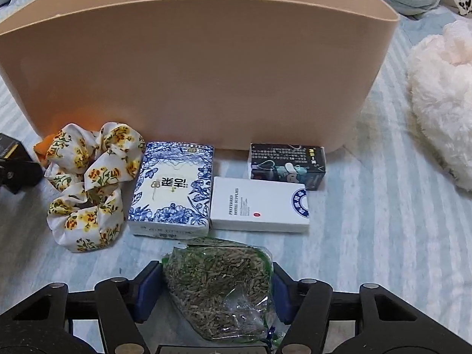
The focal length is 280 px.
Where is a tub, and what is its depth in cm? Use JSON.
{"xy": [193, 69], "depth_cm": 14.0}
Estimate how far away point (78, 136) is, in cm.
16.1
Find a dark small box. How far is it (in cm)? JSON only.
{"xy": [286, 164], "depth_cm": 17.6}
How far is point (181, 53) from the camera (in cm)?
13.1
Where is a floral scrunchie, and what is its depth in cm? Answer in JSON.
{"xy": [91, 184], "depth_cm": 15.4}
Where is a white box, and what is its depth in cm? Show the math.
Pixel: (260, 206)
Edges: (211, 202), (308, 207)
Span in pixels = sqrt((308 - 211)**2 + (207 - 202)**2) = 97 px
Real span ~ 5.9 cm
Depth = focal length * real span / span in pixels = 280 * 5.9 / 97 = 17.0 cm
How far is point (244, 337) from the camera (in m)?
0.11
